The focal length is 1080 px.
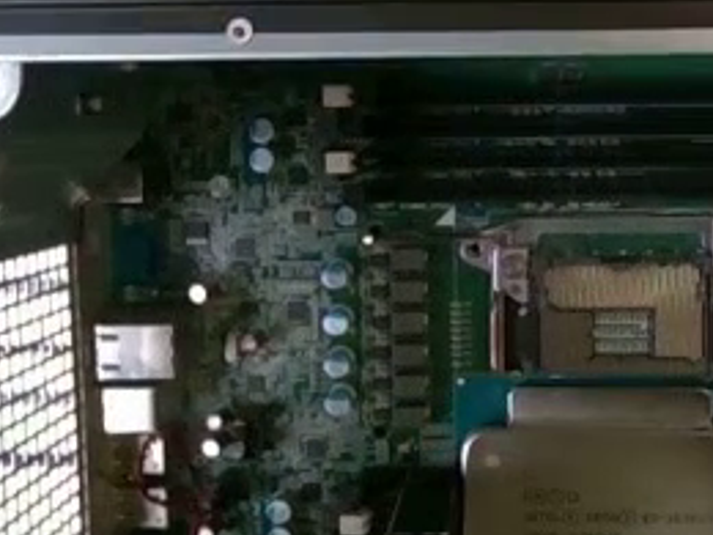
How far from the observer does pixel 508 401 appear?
0.486ft

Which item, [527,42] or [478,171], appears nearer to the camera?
[527,42]

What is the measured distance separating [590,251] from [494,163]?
0.138 feet

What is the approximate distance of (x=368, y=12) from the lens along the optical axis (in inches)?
7.76

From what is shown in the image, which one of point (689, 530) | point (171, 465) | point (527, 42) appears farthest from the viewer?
point (171, 465)

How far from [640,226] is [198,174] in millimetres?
145

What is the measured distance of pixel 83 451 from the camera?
0.342 metres

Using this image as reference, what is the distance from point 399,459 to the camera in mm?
365

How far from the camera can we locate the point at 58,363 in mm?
330

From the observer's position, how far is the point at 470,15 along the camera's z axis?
0.194m

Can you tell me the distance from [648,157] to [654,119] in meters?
0.012

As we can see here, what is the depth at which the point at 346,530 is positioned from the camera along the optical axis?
0.352m

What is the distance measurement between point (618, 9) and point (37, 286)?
192 mm

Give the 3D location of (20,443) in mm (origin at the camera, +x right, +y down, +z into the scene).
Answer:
(-86, 45, 304)

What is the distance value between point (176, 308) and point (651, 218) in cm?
15.3

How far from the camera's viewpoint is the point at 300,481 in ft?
1.219

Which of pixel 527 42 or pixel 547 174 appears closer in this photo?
pixel 527 42

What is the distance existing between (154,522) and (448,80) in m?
0.169

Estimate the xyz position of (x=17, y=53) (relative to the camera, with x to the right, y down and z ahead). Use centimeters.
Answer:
(-6.2, -4.0, 21.0)

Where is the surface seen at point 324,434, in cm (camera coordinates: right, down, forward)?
(-0.9, 5.5, 36.8)

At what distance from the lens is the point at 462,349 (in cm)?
35.5

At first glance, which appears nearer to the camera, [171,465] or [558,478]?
[558,478]

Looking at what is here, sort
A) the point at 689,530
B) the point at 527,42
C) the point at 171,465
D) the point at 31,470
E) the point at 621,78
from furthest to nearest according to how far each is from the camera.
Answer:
the point at 171,465 > the point at 621,78 > the point at 31,470 > the point at 527,42 > the point at 689,530
